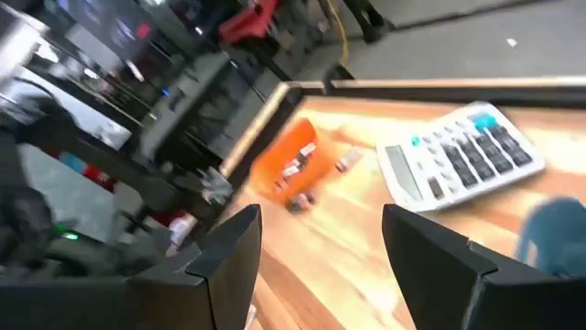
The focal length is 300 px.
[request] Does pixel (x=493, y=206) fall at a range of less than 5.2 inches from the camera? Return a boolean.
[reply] False
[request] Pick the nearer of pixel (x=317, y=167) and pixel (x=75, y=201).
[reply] Looking at pixel (x=317, y=167) and pixel (x=75, y=201), the camera sits closer to pixel (x=317, y=167).
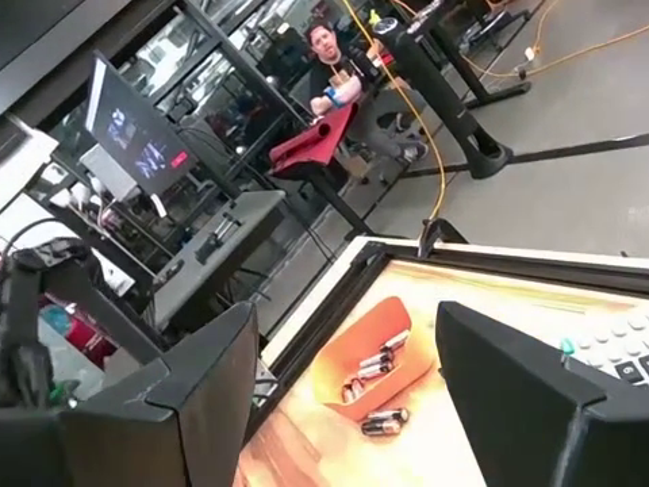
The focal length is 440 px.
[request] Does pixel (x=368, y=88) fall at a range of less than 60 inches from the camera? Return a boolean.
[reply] False
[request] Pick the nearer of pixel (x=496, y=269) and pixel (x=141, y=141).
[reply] Looking at pixel (x=496, y=269) and pixel (x=141, y=141), the camera sits closer to pixel (x=496, y=269).
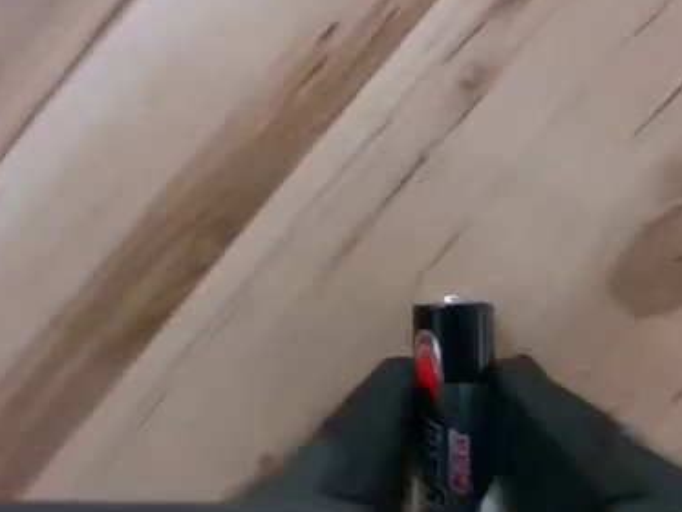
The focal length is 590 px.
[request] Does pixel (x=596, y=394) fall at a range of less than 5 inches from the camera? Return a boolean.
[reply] True
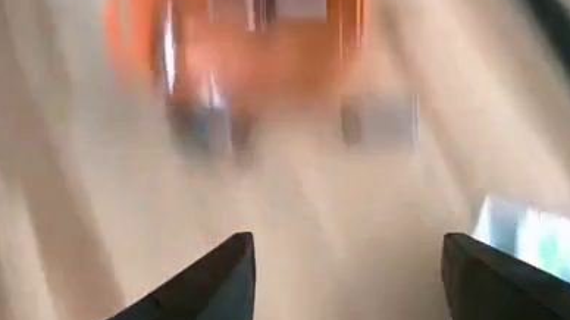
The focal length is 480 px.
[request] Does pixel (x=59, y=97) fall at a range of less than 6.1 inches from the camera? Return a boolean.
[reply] False
